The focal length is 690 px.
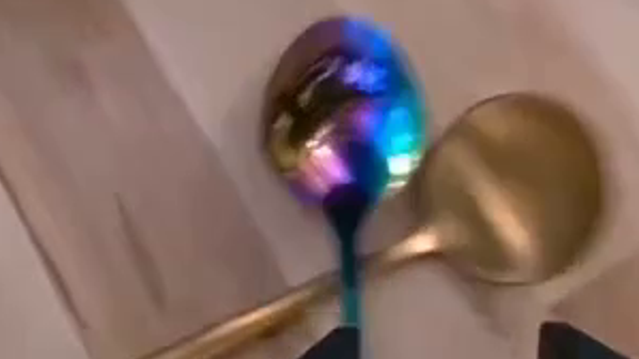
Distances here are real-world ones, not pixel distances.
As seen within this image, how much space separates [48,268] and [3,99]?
1.64 inches

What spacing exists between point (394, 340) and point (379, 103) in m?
0.05

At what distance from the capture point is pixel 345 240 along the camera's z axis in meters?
0.14

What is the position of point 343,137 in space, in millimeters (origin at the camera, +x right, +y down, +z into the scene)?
(5, -8, 143)

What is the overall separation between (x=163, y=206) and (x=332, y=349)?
0.08m

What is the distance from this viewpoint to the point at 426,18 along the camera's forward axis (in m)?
0.17

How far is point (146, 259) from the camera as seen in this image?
0.15 metres

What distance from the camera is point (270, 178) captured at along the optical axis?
0.515ft

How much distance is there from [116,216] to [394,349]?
67mm

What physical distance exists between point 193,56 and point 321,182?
0.05 m

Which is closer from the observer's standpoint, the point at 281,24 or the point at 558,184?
the point at 558,184

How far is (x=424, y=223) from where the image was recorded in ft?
0.50

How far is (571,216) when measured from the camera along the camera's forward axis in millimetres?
145

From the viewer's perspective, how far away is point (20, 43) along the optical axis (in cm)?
17.1

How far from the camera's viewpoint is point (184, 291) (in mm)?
150

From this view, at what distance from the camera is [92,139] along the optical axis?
0.532 ft

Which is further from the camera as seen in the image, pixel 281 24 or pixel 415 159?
pixel 281 24

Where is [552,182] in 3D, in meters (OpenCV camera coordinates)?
(0.050, 0.001, 0.145)

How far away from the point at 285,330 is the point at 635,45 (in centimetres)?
10.6

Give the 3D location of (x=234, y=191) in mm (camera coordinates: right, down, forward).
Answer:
(-18, 3, 157)
